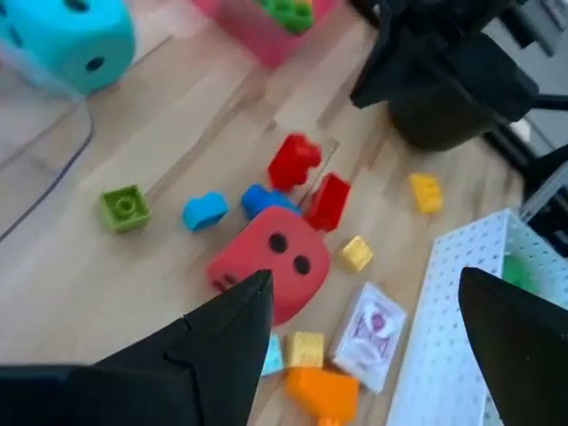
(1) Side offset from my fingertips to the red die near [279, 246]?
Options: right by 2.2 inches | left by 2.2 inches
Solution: left by 2.2 inches
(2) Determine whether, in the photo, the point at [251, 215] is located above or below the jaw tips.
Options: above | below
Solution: above
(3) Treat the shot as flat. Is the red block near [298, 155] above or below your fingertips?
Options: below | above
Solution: above
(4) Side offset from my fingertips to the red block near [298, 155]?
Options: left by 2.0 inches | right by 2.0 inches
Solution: left by 2.0 inches
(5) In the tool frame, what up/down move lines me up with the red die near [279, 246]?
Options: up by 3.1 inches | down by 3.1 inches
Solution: down by 3.1 inches
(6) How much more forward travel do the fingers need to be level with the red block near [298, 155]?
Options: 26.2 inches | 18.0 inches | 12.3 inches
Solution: 12.3 inches
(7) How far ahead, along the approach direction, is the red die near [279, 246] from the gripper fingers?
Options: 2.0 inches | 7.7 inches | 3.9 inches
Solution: 7.7 inches
